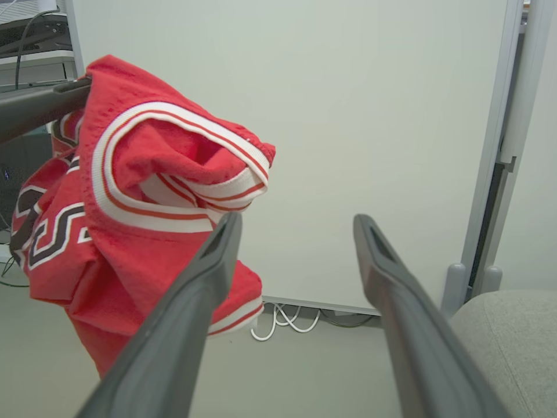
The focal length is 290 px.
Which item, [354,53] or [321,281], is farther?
[321,281]

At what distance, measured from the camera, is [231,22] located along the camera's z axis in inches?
23.97

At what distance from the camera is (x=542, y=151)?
1.715 ft

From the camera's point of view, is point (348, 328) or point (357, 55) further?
point (348, 328)

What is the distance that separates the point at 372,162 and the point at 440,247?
265 mm

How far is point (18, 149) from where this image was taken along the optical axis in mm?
1571

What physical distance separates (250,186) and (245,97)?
0.56 meters

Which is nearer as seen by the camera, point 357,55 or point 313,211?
point 357,55

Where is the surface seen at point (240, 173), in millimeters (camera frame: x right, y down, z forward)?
(-20, -19, 154)

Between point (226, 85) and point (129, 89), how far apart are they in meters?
0.55

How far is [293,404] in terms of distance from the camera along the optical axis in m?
0.61

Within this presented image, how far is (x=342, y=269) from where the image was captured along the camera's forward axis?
741 mm

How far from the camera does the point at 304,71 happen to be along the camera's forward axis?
1.975 feet

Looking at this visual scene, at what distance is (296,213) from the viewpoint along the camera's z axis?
2.366 ft

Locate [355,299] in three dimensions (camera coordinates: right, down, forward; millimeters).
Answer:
(210, 246, 759)

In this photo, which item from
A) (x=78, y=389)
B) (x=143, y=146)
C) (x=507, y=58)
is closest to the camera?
(x=143, y=146)

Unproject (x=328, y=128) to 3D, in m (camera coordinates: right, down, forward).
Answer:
(0.112, -0.180, 0.629)

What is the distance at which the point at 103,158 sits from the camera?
138 mm

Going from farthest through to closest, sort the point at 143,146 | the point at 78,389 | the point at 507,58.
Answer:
the point at 78,389 → the point at 507,58 → the point at 143,146

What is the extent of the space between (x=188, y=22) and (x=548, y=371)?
0.84 metres

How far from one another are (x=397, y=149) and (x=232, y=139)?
53.7 cm

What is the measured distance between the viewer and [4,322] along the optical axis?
0.89 meters

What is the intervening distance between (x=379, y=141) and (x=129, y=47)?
630 mm
